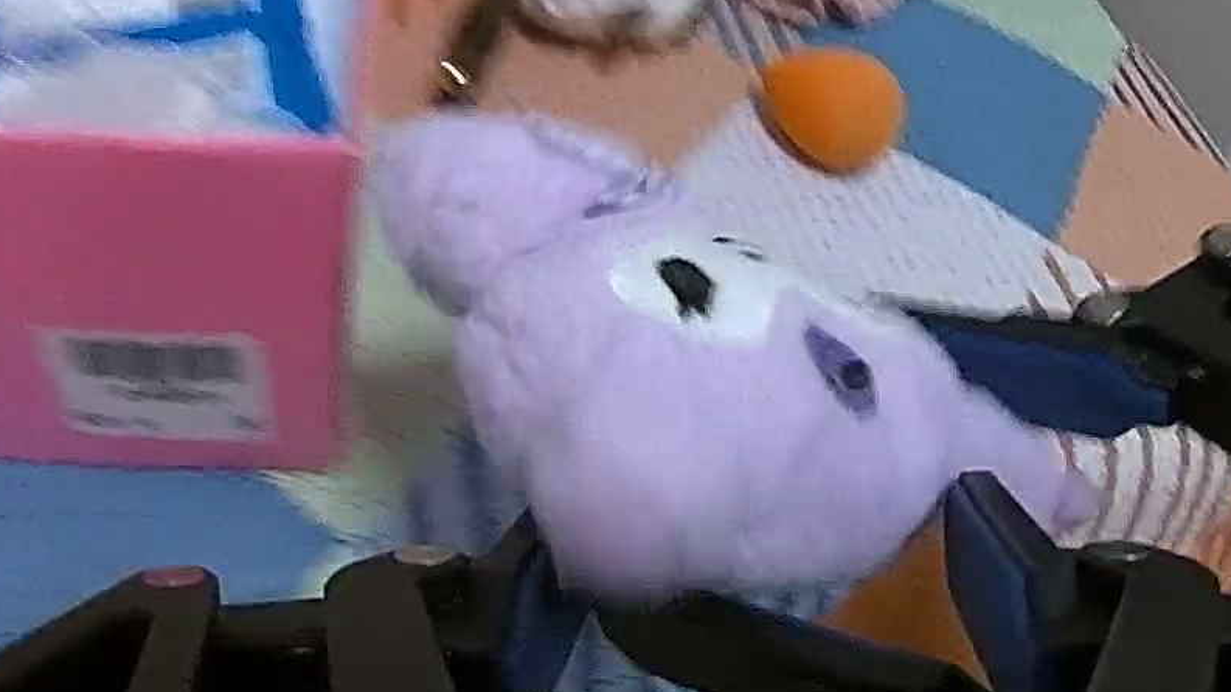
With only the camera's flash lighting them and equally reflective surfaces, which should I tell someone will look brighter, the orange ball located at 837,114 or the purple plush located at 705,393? the purple plush
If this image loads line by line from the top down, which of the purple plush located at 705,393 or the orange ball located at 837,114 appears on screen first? the orange ball
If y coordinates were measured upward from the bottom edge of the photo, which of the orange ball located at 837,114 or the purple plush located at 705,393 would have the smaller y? the purple plush
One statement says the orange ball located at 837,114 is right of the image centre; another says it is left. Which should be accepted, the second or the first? the first
